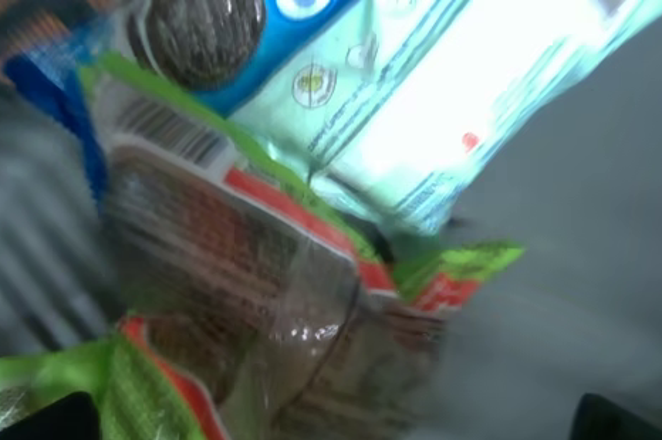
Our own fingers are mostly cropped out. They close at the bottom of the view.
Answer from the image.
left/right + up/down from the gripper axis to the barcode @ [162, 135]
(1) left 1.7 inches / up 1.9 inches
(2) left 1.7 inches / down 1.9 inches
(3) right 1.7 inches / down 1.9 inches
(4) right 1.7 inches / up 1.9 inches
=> (1)
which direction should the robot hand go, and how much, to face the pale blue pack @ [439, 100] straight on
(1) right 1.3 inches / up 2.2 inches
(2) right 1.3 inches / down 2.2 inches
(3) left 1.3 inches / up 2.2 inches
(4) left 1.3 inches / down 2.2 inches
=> (1)
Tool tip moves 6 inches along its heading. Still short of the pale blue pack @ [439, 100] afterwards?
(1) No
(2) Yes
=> (1)
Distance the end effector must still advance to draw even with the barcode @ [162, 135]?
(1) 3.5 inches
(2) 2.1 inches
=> (2)
